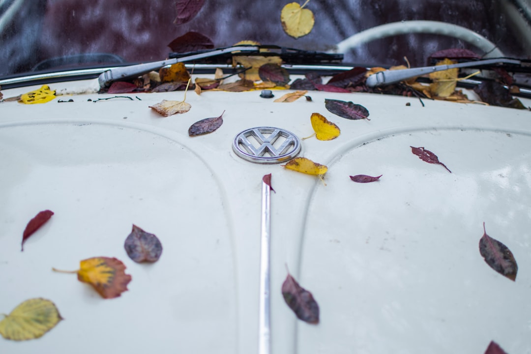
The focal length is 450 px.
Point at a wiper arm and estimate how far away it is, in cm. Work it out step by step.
Position in the image: (155, 66)
Endpoints: (98, 78), (258, 46)
Span in the image = sqrt((258 - 98)^2 + (78 - 46)^2) = 163 px
Physical span: about 25.3 cm
Distance = focal length * physical span / span in the image = 450 * 25.3 / 163 = 69.8 cm
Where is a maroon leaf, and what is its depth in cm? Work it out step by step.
Position in the image: (498, 256)
Endpoints: (482, 236), (516, 279)
Span in the image = sqrt((516 - 482)^2 + (279 - 236)^2) = 55 px
Physical span: about 5.1 cm
Distance = focal length * physical span / span in the image = 450 * 5.1 / 55 = 41.7 cm
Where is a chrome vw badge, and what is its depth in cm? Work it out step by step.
Position in the image: (266, 145)
Endpoints: (232, 144), (300, 146)
Span in the image = sqrt((300 - 232)^2 + (146 - 144)^2) = 68 px
Physical span: about 7.8 cm
Distance = focal length * physical span / span in the image = 450 * 7.8 / 68 = 51.6 cm
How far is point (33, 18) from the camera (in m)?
0.77
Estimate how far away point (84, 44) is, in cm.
77.2
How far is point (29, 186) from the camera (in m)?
0.47
